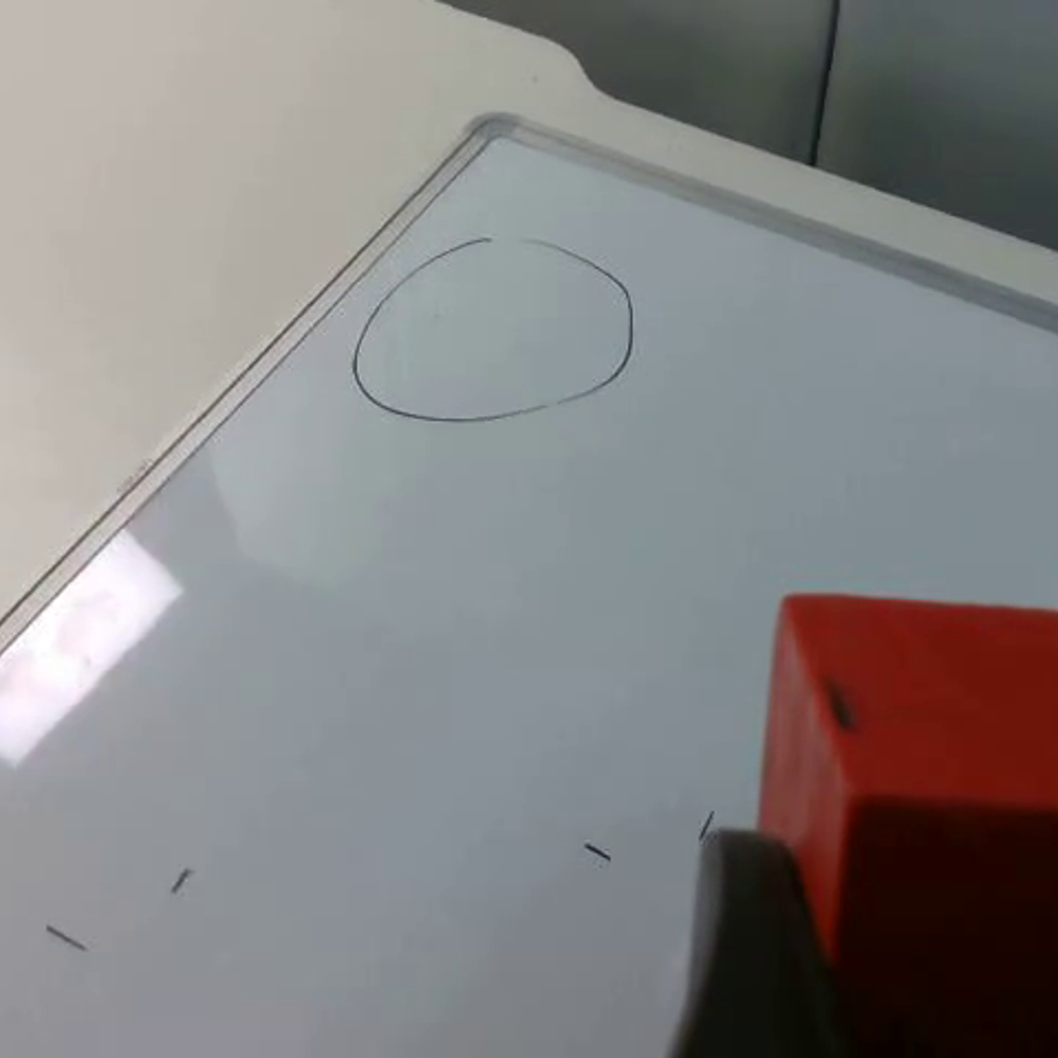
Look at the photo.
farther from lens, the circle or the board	The circle.
